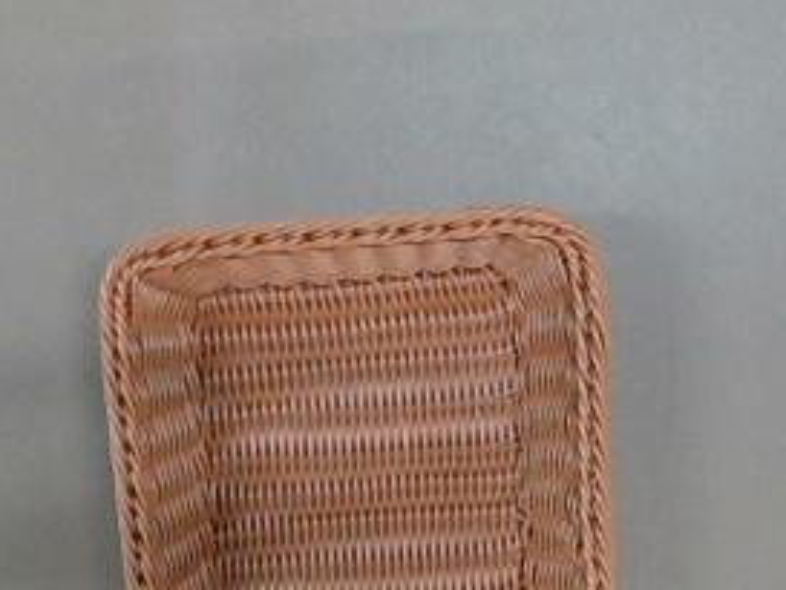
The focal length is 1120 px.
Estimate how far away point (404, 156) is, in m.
0.591
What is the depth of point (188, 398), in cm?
59.3
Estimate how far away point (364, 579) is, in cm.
61.7
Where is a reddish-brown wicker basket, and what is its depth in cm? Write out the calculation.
Pixel: (358, 568)
Edge pixels: (128, 564), (608, 534)
Size in the image = sqrt((608 - 128)^2 + (564 - 534)^2) = 481 px
Real size: about 24.0 cm
Depth = focal length * real size / size in the image = 1120 * 24.0 / 481 = 55.9 cm
